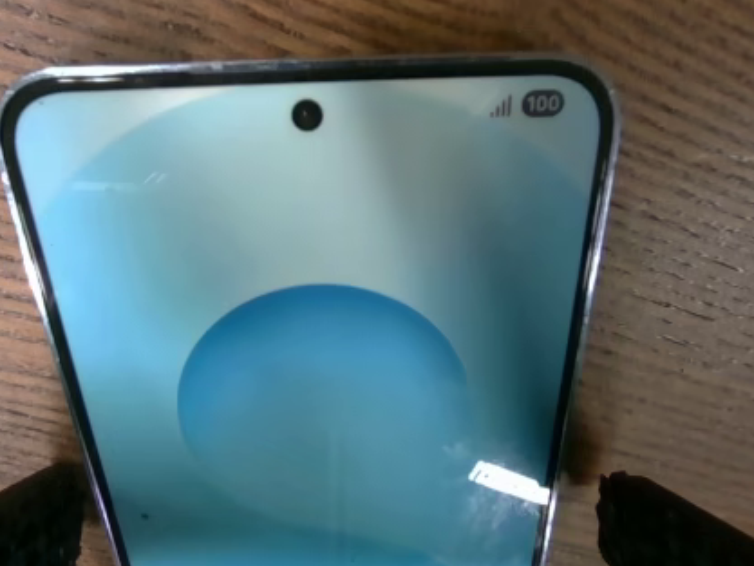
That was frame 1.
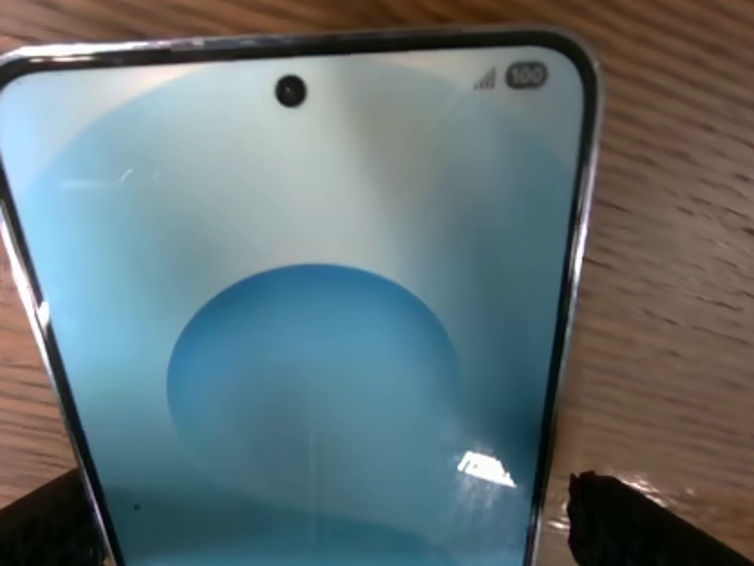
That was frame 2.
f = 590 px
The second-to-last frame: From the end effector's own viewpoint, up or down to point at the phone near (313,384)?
up
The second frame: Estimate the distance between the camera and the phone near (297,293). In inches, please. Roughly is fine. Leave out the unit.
3
